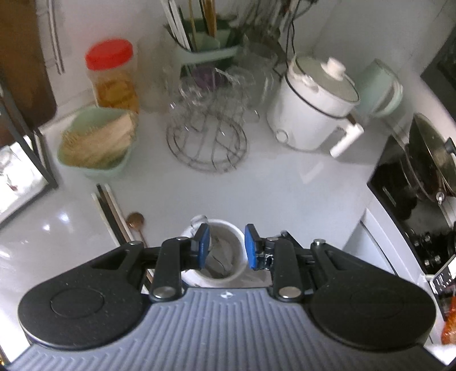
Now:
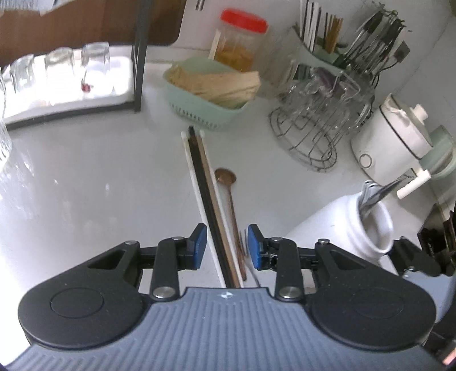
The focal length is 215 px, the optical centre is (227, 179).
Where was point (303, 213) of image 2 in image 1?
hidden
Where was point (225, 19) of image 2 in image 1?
[90, 68]
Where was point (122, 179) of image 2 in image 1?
[68, 254]
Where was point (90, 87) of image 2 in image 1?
[16, 187]
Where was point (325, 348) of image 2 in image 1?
on the gripper
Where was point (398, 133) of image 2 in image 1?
[308, 102]
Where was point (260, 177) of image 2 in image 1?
[165, 207]
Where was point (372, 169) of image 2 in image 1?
[292, 141]
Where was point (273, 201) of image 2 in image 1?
[182, 225]
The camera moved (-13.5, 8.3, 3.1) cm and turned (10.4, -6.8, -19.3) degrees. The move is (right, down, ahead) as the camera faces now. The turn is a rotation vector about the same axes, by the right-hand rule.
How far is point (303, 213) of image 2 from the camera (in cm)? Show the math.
Same point in image 1: hidden, so can't triangulate
Estimated depth ≈ 31.5 cm
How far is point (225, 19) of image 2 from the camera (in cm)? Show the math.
Same point in image 1: (90, 68)
Lens distortion: too large to triangulate
Estimated depth ≈ 31.1 cm
